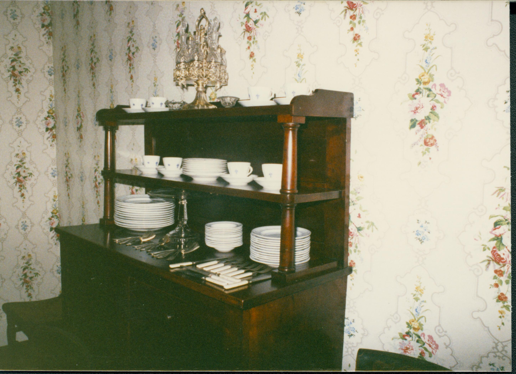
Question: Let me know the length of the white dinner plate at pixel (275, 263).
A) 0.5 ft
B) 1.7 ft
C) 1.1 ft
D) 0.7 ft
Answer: D

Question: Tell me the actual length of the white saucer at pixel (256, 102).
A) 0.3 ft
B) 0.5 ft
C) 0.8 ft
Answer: B

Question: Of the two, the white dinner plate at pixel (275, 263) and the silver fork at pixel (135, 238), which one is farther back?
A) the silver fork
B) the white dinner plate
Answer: A

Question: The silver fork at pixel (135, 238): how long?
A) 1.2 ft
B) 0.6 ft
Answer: B

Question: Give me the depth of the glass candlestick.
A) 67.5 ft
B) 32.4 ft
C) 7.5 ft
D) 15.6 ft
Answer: C

